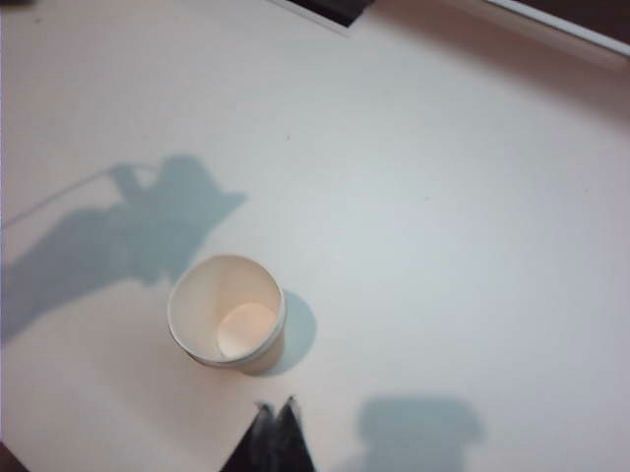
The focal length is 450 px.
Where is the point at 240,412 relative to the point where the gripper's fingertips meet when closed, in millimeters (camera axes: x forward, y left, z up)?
(275, 57, -110)

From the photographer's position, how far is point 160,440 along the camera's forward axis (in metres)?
0.363

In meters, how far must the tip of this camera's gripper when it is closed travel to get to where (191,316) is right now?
0.258

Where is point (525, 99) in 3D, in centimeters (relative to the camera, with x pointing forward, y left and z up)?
(51.1, -23.2, 15.3)

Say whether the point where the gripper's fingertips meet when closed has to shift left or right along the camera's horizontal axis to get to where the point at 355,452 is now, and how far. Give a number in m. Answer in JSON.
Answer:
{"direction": "right", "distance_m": 0.037}

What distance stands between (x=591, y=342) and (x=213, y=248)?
351 millimetres

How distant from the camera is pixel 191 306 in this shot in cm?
33.5

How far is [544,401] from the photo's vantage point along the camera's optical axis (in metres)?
0.365

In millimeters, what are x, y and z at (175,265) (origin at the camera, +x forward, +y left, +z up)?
(434, 140, -29)

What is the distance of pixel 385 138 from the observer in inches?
19.47

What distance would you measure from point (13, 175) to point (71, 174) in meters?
0.066

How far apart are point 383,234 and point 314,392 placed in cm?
16.2

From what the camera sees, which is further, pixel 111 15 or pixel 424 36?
pixel 111 15

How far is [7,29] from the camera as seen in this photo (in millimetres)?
609

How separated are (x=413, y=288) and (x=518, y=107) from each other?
25.4 cm

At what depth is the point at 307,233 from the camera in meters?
0.444

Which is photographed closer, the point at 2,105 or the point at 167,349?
the point at 167,349

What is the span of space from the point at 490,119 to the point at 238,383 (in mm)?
382

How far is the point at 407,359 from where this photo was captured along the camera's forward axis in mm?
384

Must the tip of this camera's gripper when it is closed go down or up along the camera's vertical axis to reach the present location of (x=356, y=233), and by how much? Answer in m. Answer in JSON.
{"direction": "up", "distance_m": 0.038}

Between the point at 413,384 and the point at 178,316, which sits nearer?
the point at 178,316

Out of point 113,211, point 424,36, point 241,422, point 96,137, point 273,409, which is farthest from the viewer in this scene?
point 424,36

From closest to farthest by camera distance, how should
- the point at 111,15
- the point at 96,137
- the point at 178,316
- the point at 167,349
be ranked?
the point at 178,316
the point at 167,349
the point at 96,137
the point at 111,15

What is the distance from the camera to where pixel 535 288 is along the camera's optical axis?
0.408m

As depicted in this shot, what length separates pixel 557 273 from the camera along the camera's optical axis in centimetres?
41.4

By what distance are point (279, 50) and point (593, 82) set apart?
1.229 ft

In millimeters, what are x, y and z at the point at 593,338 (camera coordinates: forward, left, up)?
(386, -234, -89)
